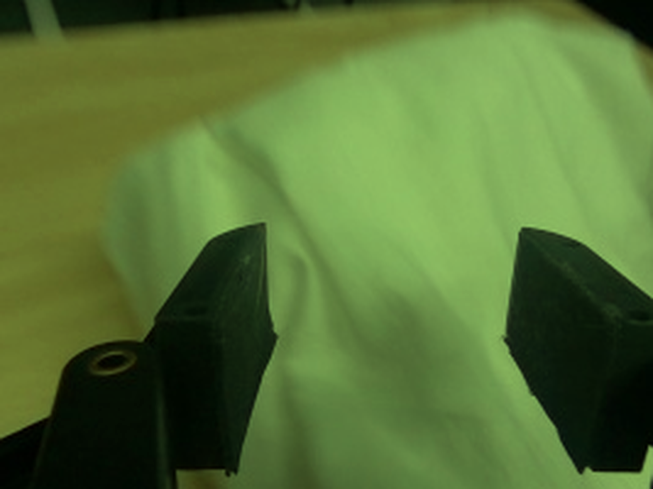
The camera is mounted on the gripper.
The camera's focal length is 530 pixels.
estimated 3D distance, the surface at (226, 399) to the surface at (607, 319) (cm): 5
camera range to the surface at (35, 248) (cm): 24
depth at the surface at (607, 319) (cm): 7
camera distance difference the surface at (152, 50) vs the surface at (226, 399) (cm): 29
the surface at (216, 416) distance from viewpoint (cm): 8
